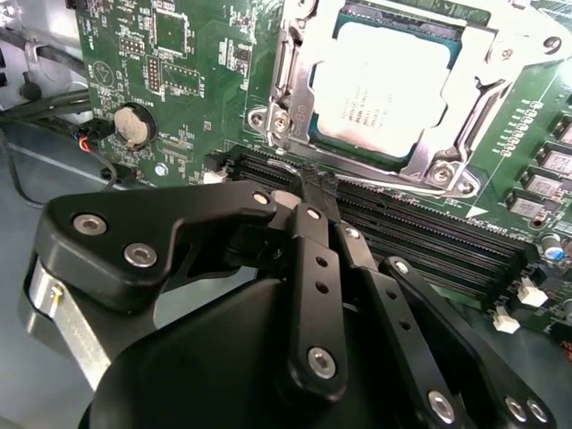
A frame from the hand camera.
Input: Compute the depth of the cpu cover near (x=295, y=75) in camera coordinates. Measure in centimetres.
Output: 13.8 centimetres
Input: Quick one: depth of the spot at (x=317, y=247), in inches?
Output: 3.9 inches
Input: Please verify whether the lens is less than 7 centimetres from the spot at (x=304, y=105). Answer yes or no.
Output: no
